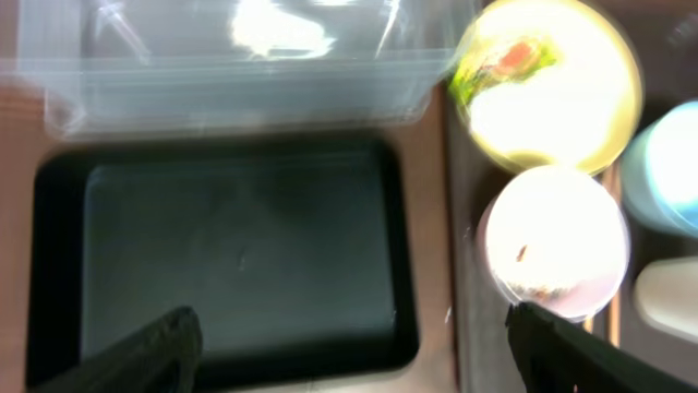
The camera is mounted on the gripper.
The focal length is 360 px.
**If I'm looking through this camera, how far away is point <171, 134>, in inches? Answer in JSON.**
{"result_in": 11.8}

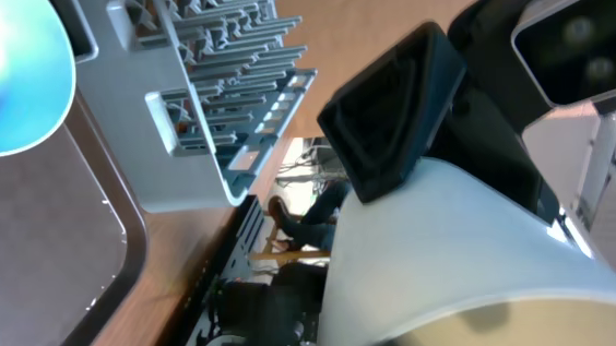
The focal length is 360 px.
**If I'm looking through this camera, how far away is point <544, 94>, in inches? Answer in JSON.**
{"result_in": 6.0}

